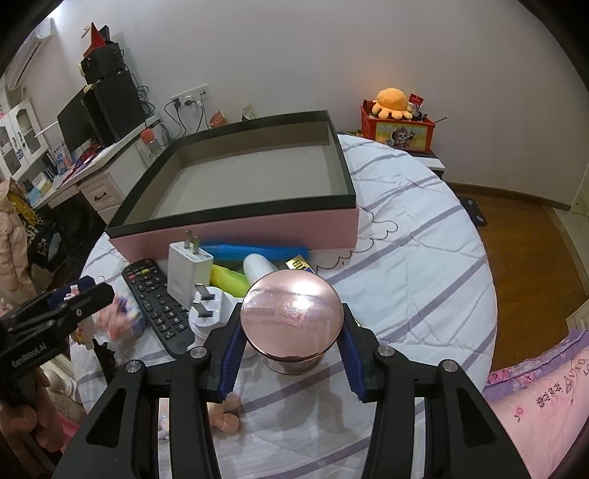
far object pixel column 217, row 255 vs pixel column 284, row 358: Pixel column 217, row 255
less depth (pixel column 154, row 114 vs pixel column 475, row 294): Pixel column 475, row 294
depth excess of pixel column 150, row 296 over pixel column 412, row 343: 5 cm
range to pixel column 305, row 244: 21 cm
direct distance pixel column 305, row 244–pixel column 412, row 343: 13 cm
